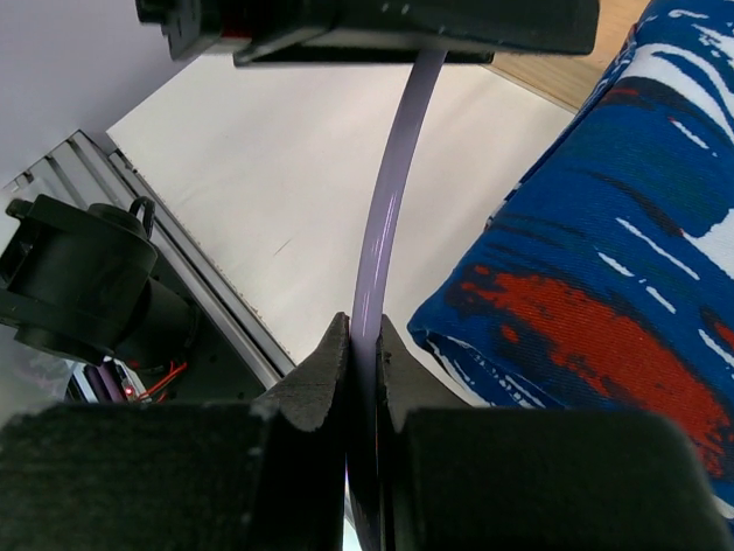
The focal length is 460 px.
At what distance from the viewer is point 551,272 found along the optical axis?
0.445 ft

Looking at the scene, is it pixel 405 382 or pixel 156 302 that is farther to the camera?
pixel 156 302

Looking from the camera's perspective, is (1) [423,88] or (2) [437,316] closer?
(1) [423,88]

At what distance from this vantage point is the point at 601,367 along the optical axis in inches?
5.12

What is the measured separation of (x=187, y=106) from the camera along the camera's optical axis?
49.6cm

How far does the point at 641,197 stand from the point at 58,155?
0.581m

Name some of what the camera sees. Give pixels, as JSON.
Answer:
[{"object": "hanger", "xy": [390, 216]}]

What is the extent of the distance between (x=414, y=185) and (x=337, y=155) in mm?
82

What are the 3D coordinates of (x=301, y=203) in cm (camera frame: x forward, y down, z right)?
(40.0, -6.3, -5.7)

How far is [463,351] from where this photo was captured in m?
0.145

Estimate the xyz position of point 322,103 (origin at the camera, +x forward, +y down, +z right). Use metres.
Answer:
(0.447, -0.169, -0.044)

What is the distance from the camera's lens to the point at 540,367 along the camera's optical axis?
13.1cm

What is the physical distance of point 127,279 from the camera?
266 millimetres

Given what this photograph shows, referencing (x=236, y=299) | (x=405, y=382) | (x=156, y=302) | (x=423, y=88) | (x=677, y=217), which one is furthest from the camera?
(x=236, y=299)

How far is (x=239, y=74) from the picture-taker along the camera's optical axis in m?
0.498

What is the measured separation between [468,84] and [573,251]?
32.3cm

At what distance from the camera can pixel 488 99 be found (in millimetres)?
399

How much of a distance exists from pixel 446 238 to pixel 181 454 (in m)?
0.330
